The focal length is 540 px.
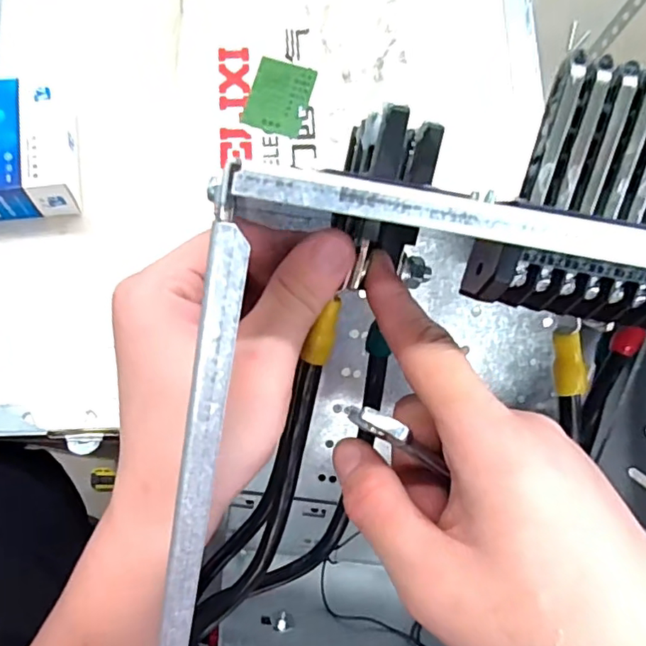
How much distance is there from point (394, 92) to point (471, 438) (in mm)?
328

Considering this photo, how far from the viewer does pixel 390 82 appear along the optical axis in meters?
0.439

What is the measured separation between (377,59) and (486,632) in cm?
40.3

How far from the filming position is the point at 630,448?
1.073 ft

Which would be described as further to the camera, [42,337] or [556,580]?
[42,337]

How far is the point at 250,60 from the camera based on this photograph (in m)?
0.428

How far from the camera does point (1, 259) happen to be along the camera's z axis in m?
0.357

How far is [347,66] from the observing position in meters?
0.438

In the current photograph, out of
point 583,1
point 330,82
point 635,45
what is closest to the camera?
point 330,82

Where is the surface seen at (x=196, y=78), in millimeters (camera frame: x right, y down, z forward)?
(-99, -180, 417)

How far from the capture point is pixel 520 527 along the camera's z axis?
17.5cm

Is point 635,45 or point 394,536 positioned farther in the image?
point 635,45

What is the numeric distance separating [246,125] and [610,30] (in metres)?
0.598

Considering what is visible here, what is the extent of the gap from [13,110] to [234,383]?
28.8 centimetres

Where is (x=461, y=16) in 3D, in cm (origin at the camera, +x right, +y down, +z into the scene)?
(10.0, -23.0, 46.2)

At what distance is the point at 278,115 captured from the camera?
0.418m

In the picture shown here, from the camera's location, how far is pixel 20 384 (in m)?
0.339

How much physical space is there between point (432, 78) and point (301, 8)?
11.5cm

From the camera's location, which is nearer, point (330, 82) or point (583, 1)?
point (330, 82)

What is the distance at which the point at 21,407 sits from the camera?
1.093ft

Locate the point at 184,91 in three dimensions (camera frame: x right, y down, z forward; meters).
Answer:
(-0.106, -0.169, 0.413)

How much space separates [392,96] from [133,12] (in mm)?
209

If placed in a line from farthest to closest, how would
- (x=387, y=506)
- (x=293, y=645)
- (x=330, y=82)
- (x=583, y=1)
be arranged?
1. (x=583, y=1)
2. (x=330, y=82)
3. (x=293, y=645)
4. (x=387, y=506)
